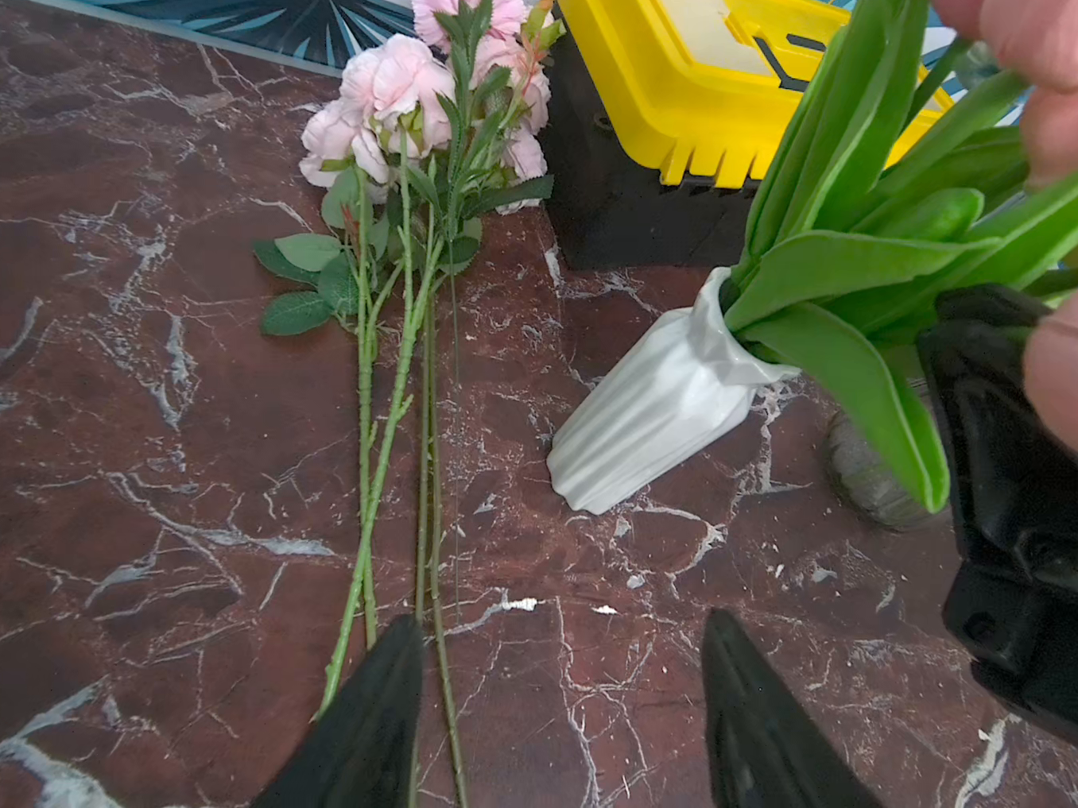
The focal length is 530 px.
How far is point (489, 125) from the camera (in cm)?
34.3
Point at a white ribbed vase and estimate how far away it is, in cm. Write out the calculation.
Position in the image: (648, 415)
Endpoints: (623, 356), (699, 450)
Span in the image = √((699 − 623)² + (450 − 356)²) = 121 px
Real span ≈ 5.6 cm
Depth = focal length × real span / span in the image = 530 × 5.6 / 121 = 24.5 cm
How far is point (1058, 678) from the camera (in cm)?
13.6
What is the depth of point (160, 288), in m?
0.32
